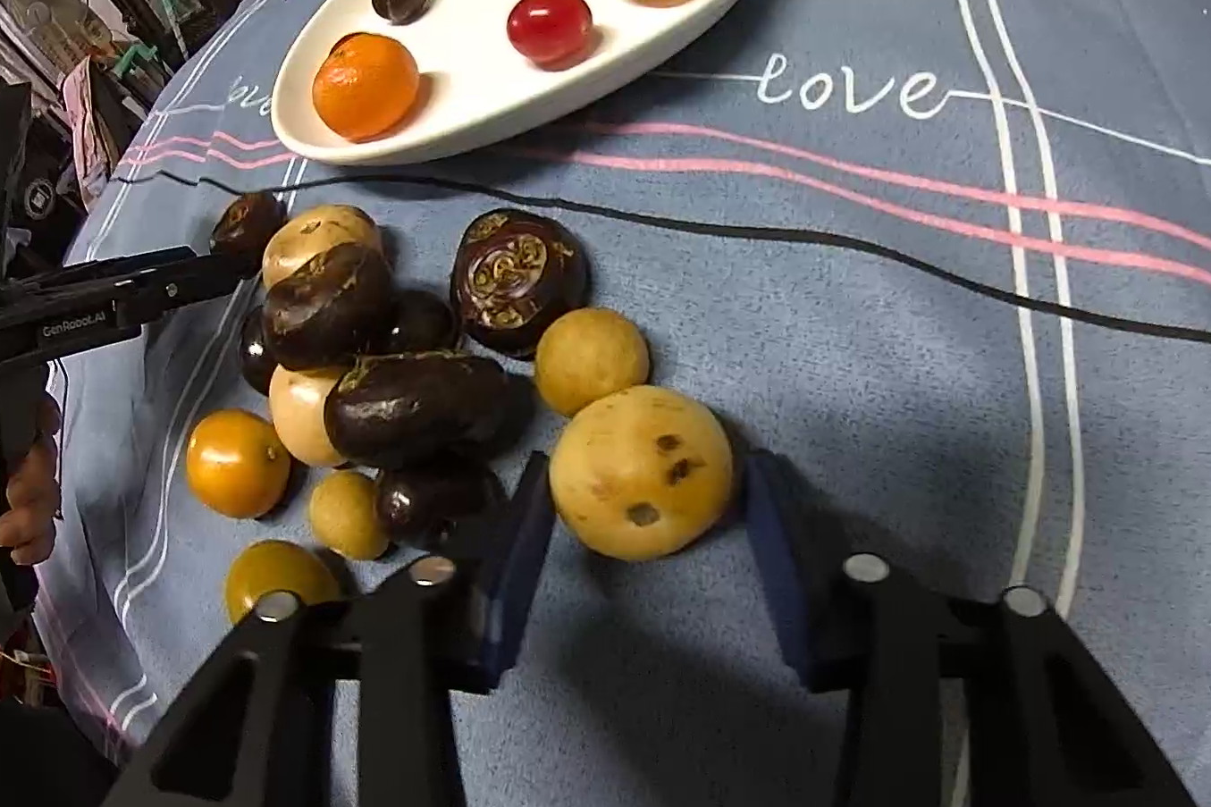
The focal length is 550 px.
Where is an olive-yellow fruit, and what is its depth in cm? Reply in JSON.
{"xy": [641, 470], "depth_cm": 10.3}
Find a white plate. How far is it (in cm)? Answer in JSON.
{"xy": [472, 46], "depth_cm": 22.1}
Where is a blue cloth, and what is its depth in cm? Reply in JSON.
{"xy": [979, 71], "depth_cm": 15.2}
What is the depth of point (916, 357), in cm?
12.1
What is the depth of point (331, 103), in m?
0.179
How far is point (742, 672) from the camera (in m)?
0.104
